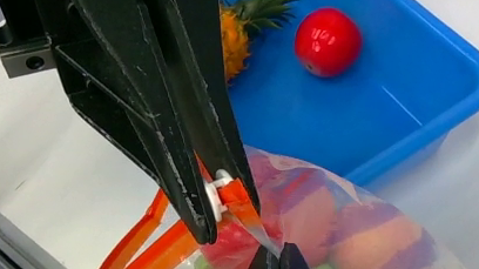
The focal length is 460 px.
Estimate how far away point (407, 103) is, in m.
0.549
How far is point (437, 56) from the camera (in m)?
0.464
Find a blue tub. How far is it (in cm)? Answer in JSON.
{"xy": [419, 80], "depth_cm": 50.9}
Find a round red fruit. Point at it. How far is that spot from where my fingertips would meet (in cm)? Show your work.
Where the fingertips would meet: pixel (279, 251), depth ~ 14.9 cm
Round red fruit: pixel (329, 39), depth ~ 53.7 cm
Ahead = object depth - fingertip depth = 53.7 - 14.9 = 38.8 cm
Right of the fingertips ~ 5.3 cm
Down from the fingertips ~ -19.8 cm
Distance = sqrt(ahead**2 + right**2 + down**2) = sqrt(38.8**2 + 5.3**2 + (-19.8)**2) = 43.9 cm
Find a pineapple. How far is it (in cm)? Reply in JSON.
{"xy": [265, 9], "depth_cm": 58.7}
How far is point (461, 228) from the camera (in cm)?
48.8
